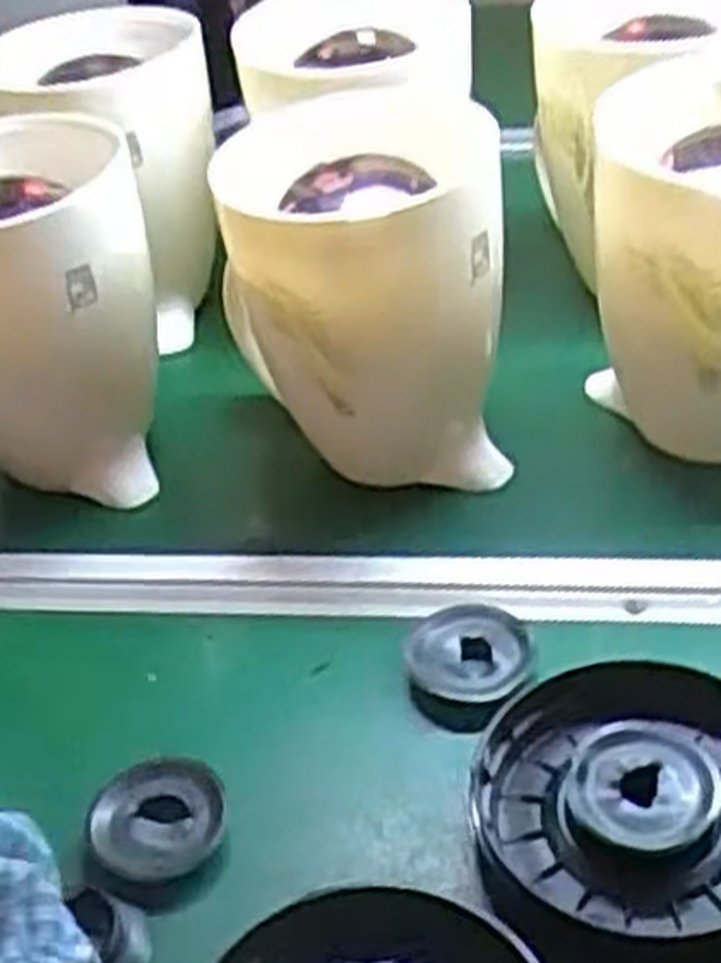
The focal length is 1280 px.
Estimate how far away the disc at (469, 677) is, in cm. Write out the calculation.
Endpoints: (405, 668), (533, 668)
Physical span: about 6.1 cm
Apparent span = 533 - 405 = 128 px
Distance = focal length * physical span / apparent span = 1280 * 6.1 / 128 = 61.0 cm
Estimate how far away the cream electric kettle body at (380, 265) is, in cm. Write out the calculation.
Endpoints: (368, 89), (368, 486)
Physical span: about 21.3 cm
Apparent span = 486 - 89 = 397 px
Distance = focal length * physical span / apparent span = 1280 * 21.3 / 397 = 68.7 cm
